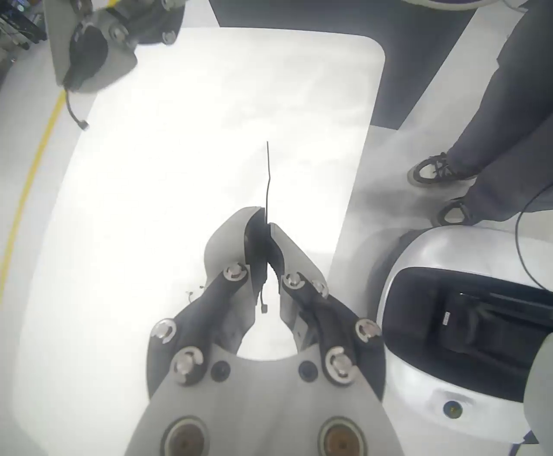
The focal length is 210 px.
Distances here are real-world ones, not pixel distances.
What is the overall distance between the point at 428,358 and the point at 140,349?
2.389 feet

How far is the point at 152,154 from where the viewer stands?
0.398 metres

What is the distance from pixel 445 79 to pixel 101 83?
1420mm

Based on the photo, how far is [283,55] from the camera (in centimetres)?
36.9

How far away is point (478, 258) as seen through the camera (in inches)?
21.14

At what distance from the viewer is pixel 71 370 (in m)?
0.377

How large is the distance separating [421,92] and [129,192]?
95.2 centimetres

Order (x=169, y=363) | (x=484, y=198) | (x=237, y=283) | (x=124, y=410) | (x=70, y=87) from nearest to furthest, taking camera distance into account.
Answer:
(x=169, y=363) → (x=237, y=283) → (x=70, y=87) → (x=124, y=410) → (x=484, y=198)

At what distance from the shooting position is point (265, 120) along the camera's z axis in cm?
36.0

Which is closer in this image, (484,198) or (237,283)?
(237,283)

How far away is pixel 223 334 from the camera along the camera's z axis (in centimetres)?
7.8

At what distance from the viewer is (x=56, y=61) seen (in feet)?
0.324

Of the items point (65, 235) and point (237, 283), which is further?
point (65, 235)

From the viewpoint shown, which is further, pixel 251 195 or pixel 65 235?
pixel 65 235

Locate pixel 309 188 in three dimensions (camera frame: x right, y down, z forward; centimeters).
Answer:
(6.5, -6.3, 32.9)

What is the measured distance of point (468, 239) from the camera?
0.565m

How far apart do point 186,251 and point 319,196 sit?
0.243 metres

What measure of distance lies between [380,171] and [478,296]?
0.608 metres

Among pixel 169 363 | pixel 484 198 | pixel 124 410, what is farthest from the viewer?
pixel 484 198

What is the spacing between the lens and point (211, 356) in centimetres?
6.4

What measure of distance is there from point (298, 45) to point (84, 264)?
59.5 cm

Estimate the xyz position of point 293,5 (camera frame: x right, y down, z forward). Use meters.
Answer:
(0.063, -0.580, 0.498)

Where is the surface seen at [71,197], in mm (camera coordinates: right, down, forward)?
(-432, -66, 428)
